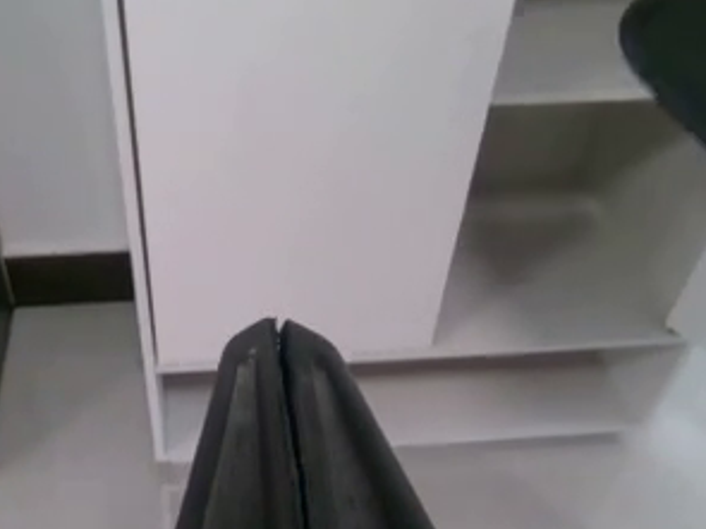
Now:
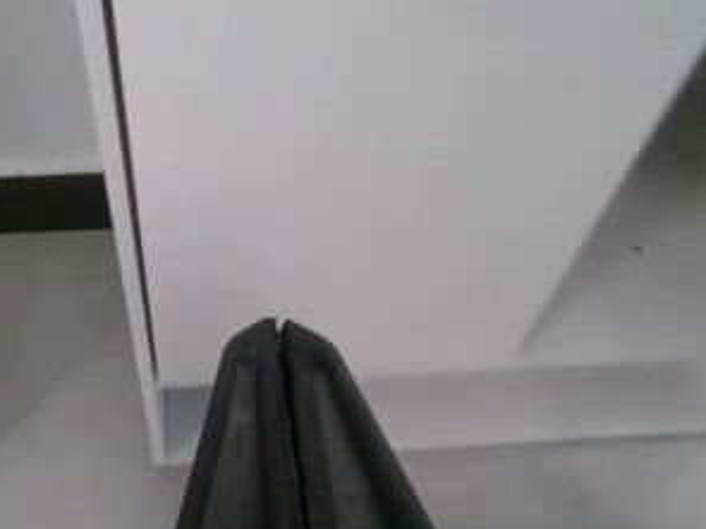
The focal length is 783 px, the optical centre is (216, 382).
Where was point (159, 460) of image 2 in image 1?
[159, 456]
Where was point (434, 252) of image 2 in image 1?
[354, 242]
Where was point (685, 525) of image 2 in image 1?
[602, 505]
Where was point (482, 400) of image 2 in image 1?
[425, 411]
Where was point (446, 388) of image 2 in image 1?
[395, 403]
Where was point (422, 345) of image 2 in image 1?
[359, 332]
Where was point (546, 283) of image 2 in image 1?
[442, 272]
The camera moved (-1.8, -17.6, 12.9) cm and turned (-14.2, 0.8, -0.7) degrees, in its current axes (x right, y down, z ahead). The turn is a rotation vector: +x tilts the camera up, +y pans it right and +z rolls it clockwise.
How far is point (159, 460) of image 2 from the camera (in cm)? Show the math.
In image 1: (159, 456)
Lens distortion: small
Corrected for the turn = (159, 456) rotated by (14.2, -0.8, 0.7) degrees = (148, 260)
Parallax in y = 260 - 460 = -200 px
Pixels from centre = 260 - 382 = -122 px
Depth = (focal length · move down - pixels from centre · move ahead) / parallax = (783 · (-17.6) - (-122) · 12.9) / (-200) = (-13780.8 - (-1573.8)) / (-200) = -12207 / (-200) = 61.0 cm
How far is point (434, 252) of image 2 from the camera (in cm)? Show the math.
In image 1: (354, 242)
Lens distortion: small
Corrected for the turn = (354, 242) rotated by (14.2, -0.8, 0.7) degrees = (356, 30)
Parallax in y = 30 - 252 = -222 px
Pixels from centre = 30 - 382 = -352 px
Depth = (focal length · move down - pixels from centre · move ahead) / parallax = (783 · (-17.6) - (-352) · 12.9) / (-222) = (-13780.8 - (-4540.8)) / (-222) = -9240 / (-222) = 41.6 cm
